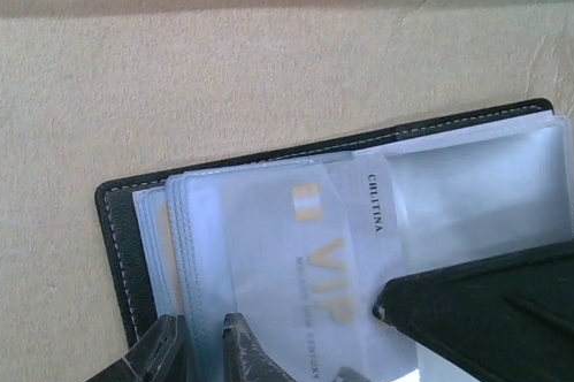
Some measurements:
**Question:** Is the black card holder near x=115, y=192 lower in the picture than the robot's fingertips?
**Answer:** no

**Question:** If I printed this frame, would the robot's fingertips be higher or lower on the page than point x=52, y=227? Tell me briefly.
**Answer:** In the frame, the robot's fingertips appear lower than point x=52, y=227.

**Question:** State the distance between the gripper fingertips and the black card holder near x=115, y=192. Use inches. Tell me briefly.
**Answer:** approx 2.0 inches

